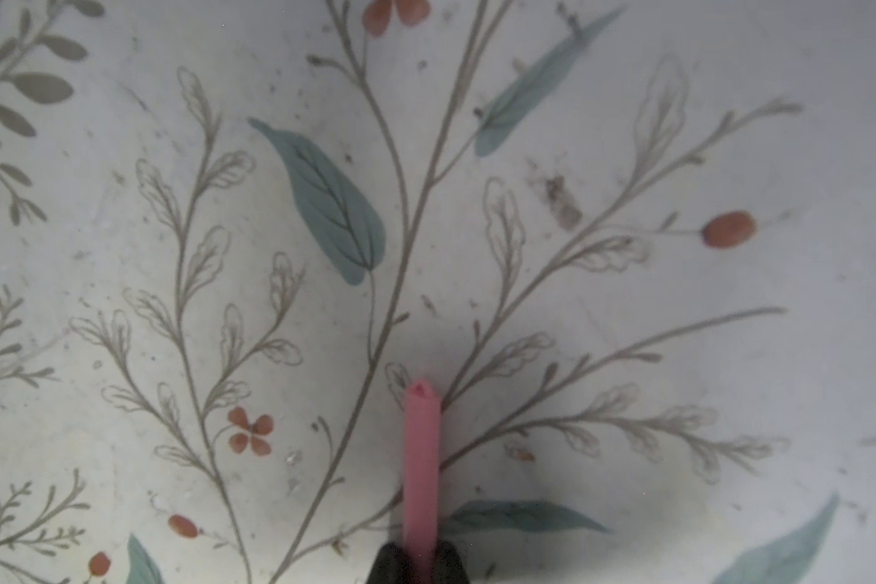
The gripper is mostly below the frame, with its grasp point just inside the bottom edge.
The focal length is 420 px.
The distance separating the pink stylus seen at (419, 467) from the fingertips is 0.024 metres.
